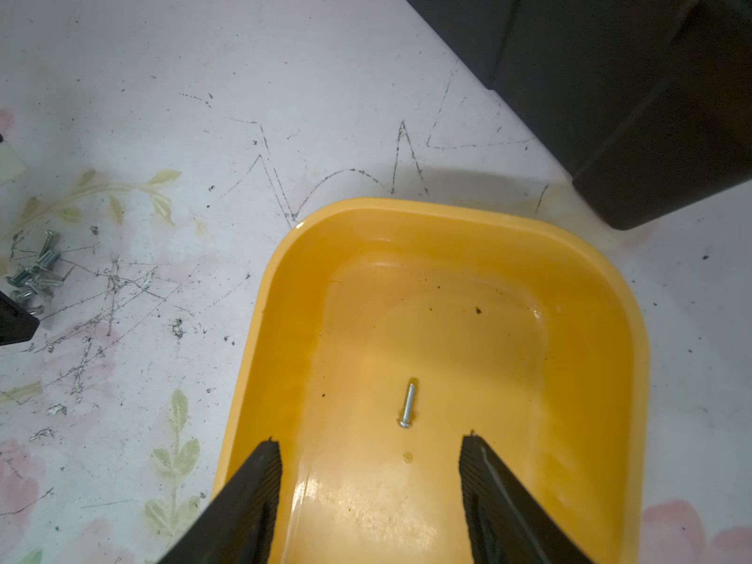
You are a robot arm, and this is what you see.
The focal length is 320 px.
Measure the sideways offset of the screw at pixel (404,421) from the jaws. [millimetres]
Estimate: 21 millimetres right.
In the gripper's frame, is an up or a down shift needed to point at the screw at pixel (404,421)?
Move the gripper down.
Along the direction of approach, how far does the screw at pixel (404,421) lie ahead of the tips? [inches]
The screw at pixel (404,421): 2.7 inches.
